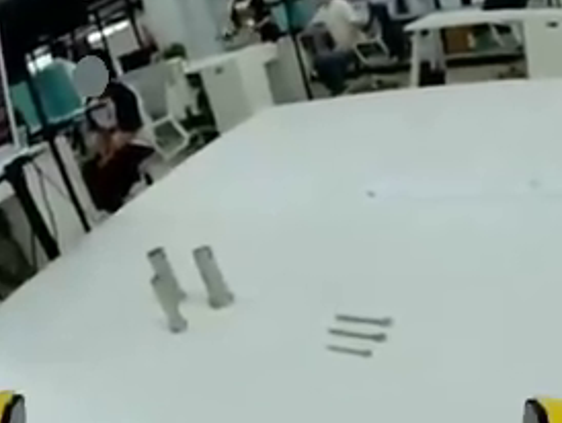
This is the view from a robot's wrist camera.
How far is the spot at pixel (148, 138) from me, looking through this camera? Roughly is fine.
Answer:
Around 257 centimeters.
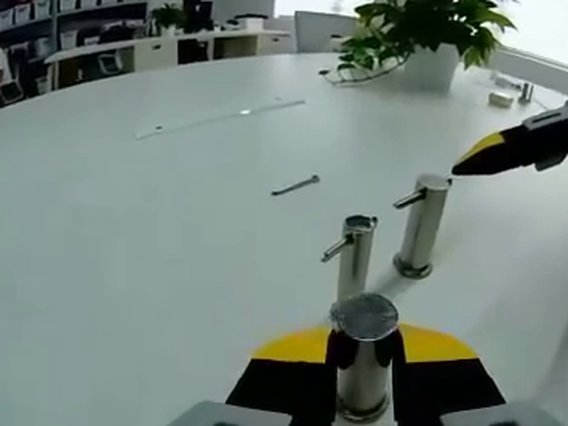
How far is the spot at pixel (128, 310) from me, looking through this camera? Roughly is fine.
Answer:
Around 17 centimeters.
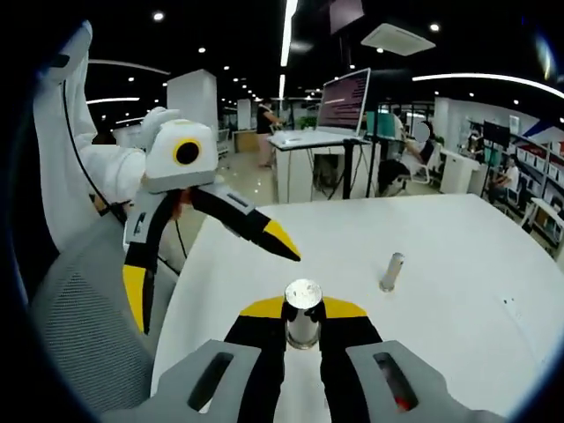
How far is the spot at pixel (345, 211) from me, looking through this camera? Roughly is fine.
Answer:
Around 48 centimeters.
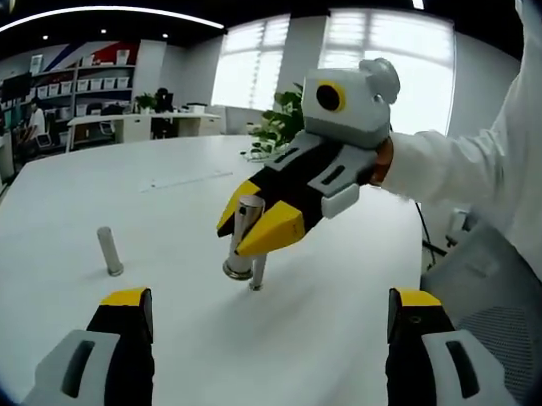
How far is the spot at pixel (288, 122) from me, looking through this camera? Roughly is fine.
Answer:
Around 85 centimeters.
